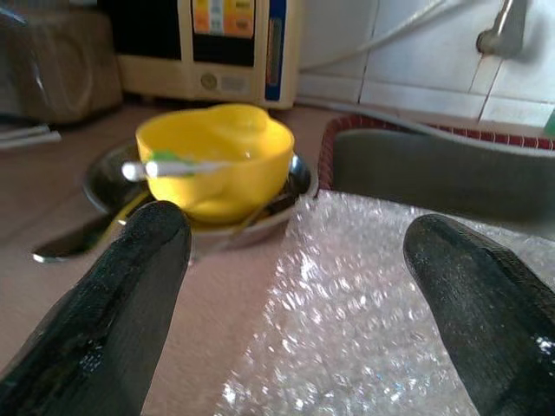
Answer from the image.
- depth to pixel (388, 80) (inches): 21.6
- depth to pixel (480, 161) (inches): 19.4
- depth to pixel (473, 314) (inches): 2.8
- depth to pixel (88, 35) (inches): 14.0
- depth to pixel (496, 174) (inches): 19.7
